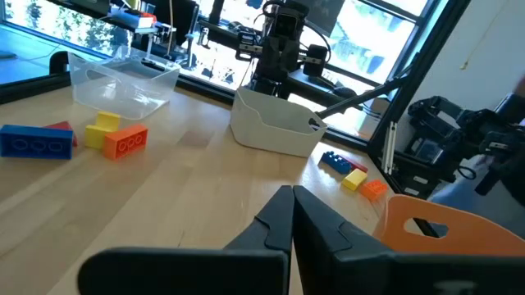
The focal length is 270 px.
Moving the blue block at [28, 142] away from the photo's centre by pushing: which side is the pusher on, left or right?
Right
If the picture were mirrored horizontally, on which side of the blue block at [28, 142] would the orange block at [126, 140] show up, right or left?
Left
If the gripper slid straight sideways into the orange block at [126, 140], which side of the orange block at [126, 140], as the camera sees it, would take the hit, right or left?
Right
